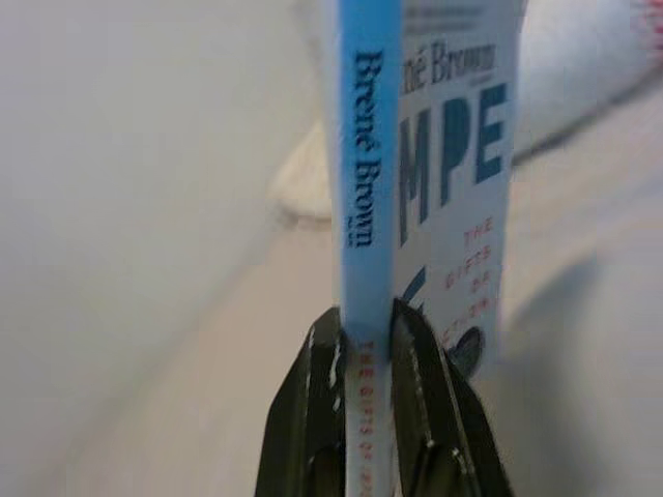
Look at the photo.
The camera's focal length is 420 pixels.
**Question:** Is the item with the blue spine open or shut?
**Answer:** It is shut.

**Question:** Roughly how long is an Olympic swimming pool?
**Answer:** 50 metres

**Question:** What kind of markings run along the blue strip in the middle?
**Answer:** Printed black and red lettering

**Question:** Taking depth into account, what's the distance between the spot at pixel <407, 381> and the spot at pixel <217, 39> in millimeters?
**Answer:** About 871 mm.

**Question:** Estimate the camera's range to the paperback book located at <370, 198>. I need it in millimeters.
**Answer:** I'd estimate 83 mm.

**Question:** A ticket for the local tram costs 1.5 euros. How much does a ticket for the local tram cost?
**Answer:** 1.5 euros

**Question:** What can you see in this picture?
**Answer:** I can see a book held between black gripper fingers, with a blurry white object with some red on it behind.

